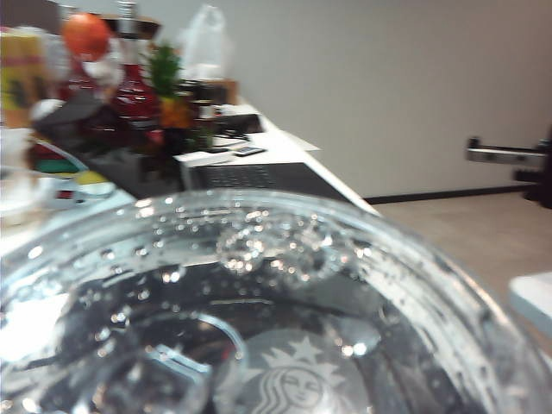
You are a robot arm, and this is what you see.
Query: I want to know how far the surface at (300, 107) is from the surface at (536, 158). Give it in centimetres. Roughly is fine.
Result: ~192 cm
Query: What is the direct line distance between the surface at (219, 78) and the surface at (503, 286) in centimetres? Roughly is fine.
Result: ~159 cm
Query: camera to the surface at (503, 286) distance pls
Give it in centimetres. Roughly is fine.
Result: ~187 cm
